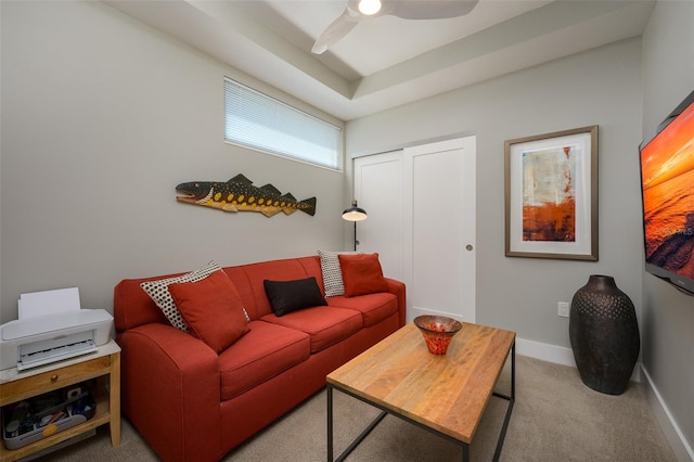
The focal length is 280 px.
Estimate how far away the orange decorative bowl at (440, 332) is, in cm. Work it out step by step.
Edge pixels: (414, 324), (461, 324)
Real size ~ 25.7 cm
Size in the image = 461 - 414 = 47 px
Depth = focal length * real size / size in the image = 280 * 25.7 / 47 = 153.1 cm
